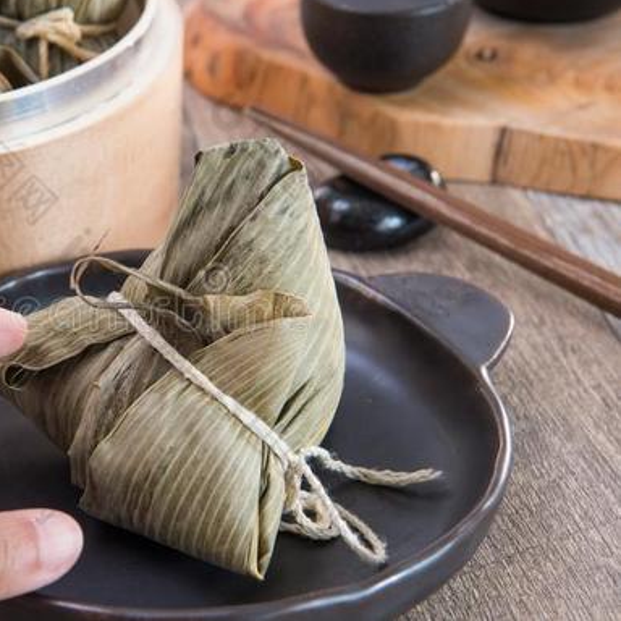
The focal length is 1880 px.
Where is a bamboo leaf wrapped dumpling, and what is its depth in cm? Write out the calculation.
Pixel: (223, 338)
Opposite edges: (178, 549), (240, 144)
Apparent size = √((240 − 178)² + (549 − 144)²) = 410 px
Physical size ≈ 10.5 cm
Depth = focal length × physical size / apparent size = 1880 × 10.5 / 410 = 48.1 cm
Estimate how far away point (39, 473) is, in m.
0.506
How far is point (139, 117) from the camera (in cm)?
59.2
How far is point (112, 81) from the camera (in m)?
0.587
